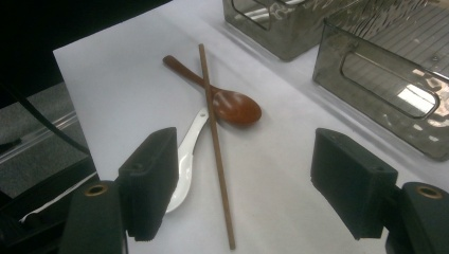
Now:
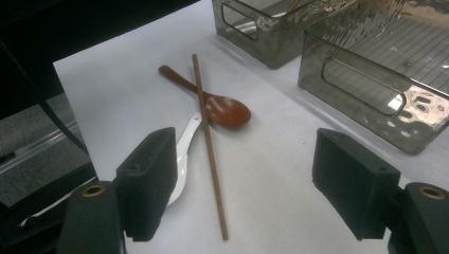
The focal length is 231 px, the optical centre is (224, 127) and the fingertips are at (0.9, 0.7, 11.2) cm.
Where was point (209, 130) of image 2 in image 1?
[216, 128]
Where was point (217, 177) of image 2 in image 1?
[224, 179]
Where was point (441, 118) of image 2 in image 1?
out of view
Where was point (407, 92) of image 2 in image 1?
[441, 93]
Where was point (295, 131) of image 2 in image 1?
[309, 131]
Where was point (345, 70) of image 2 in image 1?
[368, 65]
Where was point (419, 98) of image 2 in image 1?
out of view
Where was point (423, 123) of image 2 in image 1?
out of view
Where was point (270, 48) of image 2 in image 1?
[283, 38]
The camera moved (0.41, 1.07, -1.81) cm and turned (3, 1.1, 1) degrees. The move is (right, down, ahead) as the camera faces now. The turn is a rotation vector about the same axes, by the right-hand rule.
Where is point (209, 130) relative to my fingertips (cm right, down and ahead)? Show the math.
Same point in image 1: (216, 128)
Lens distortion: small
Corrected for the turn = (216, 128) rotated by (-3, -1.1, -1) degrees = (212, 140)
Parallax in y = 140 - 130 = 10 px
Pixels from centre = 140 - 127 = 13 px
Depth = (focal length * move down - pixels from centre * move ahead) / parallax = (231 * 1.07 - 13 * (-1.81)) / 10 = (247.17 - (-23.53)) / 10 = 270.7 / 10 = 27.1 cm
Right of the camera = (x - centre x) * depth / focal length = (209 - 224) * 27.1 / 231 = -1.8 cm
Down from the camera = (y - centre y) * depth / focal length = (130 - 127) * 27.1 / 231 = 0.4 cm
Offset = (right, down, depth) - fingertips = (-1.8, 0.4, 27.1) - (0.9, 0.7, 11.2) = (-2.7, -0.3, 15.9) cm
If I closed now, would that point be between the fingertips? no
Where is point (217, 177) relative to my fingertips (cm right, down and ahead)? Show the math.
Same point in image 1: (224, 179)
Lens distortion: small
Corrected for the turn = (224, 179) rotated by (-3, -1.1, -1) degrees = (221, 192)
Parallax in y = 192 - 177 = 15 px
Pixels from centre = 192 - 127 = 65 px
Depth = (focal length * move down - pixels from centre * move ahead) / parallax = (231 * 1.07 - 65 * (-1.81)) / 15 = (247.17 - (-117.65)) / 15 = 364.82 / 15 = 24.3 cm
Right of the camera = (x - centre x) * depth / focal length = (217 - 224) * 24.3 / 231 = -0.7 cm
Down from the camera = (y - centre y) * depth / focal length = (177 - 127) * 24.3 / 231 = 5.3 cm
Offset = (right, down, depth) - fingertips = (-0.7, 5.3, 24.3) - (0.9, 0.7, 11.2) = (-1.6, 4.6, 13.1) cm
If I closed now, would that point be between the fingertips? no
